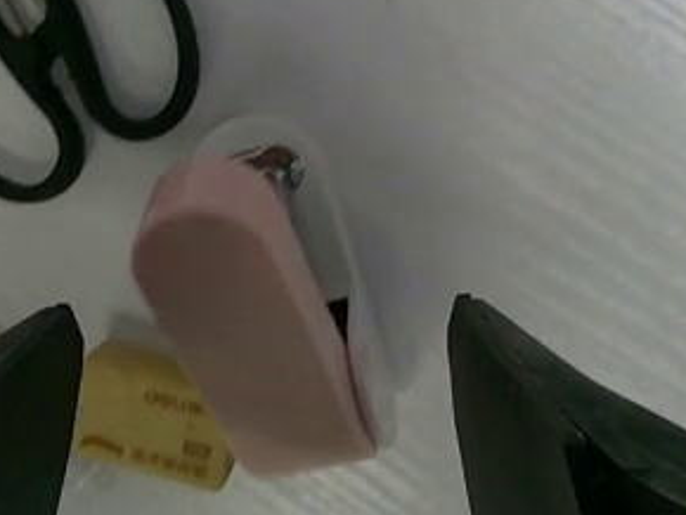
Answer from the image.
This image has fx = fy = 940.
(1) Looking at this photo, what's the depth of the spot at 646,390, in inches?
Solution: 7 inches
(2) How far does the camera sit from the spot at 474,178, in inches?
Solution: 7 inches
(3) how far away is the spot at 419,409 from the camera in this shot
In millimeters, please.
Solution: 188 millimeters
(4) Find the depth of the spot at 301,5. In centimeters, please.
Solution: 17 centimeters
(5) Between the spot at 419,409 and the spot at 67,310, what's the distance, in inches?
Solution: 3 inches
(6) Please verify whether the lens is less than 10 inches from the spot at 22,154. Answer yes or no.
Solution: Yes
